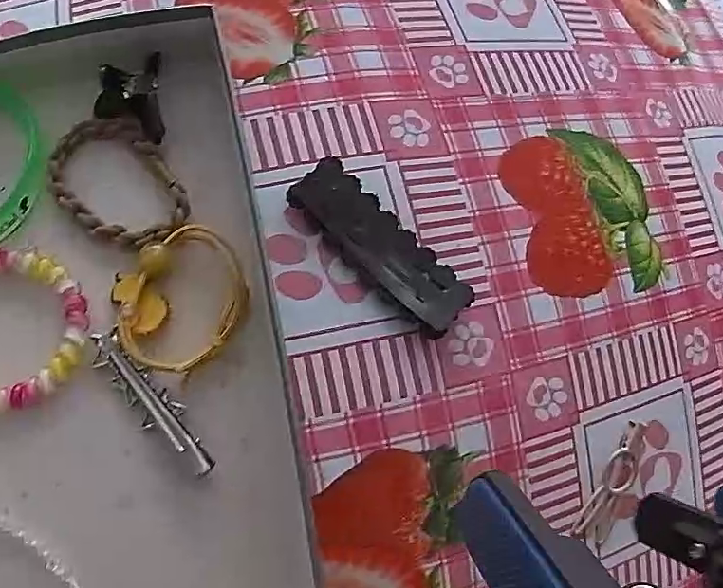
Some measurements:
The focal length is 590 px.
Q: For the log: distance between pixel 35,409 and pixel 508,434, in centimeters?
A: It comes to 18.2 centimeters.
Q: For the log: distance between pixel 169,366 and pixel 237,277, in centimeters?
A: It comes to 4.1 centimeters.
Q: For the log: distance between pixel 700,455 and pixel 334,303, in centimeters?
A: It comes to 20.0 centimeters.
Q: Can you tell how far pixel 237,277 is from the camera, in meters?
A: It's 0.209 meters away.
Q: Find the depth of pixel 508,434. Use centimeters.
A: The camera is 22.8 centimeters from pixel 508,434.
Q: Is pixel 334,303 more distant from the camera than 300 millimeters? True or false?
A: False
